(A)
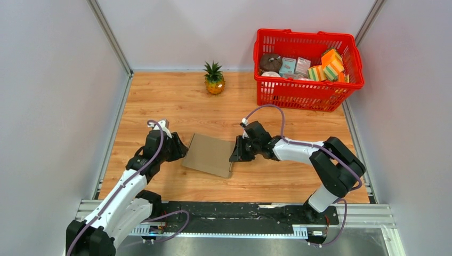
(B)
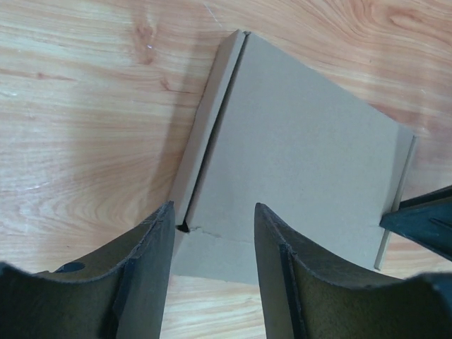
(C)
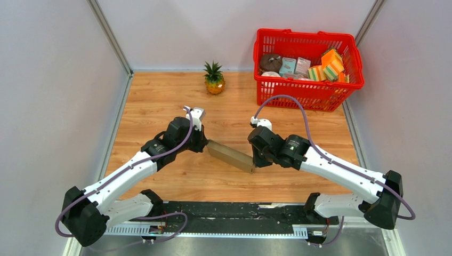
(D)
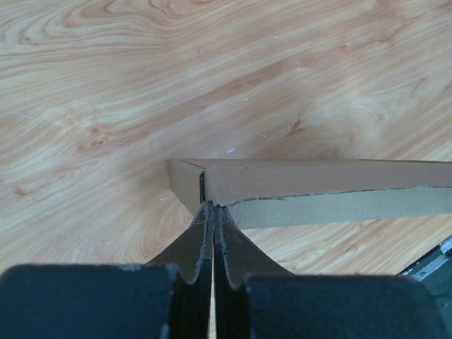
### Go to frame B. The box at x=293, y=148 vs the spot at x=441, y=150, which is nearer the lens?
The box at x=293, y=148

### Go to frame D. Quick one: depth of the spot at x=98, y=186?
About 26.1 centimetres

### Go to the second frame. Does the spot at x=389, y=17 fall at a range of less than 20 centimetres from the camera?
Nope

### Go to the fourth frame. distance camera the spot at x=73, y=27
About 25.9 centimetres

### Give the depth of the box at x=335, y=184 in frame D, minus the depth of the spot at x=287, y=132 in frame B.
-4.3 centimetres

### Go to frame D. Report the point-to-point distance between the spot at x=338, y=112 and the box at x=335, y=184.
About 18.7 centimetres

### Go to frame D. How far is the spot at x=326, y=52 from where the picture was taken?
About 33.4 centimetres

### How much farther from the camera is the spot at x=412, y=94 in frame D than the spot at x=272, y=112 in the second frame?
16.0 centimetres

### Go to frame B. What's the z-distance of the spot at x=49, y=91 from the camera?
About 18.1 centimetres

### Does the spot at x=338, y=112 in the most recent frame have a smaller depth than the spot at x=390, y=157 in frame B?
Nope

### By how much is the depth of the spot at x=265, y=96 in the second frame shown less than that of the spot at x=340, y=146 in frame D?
13.1 centimetres

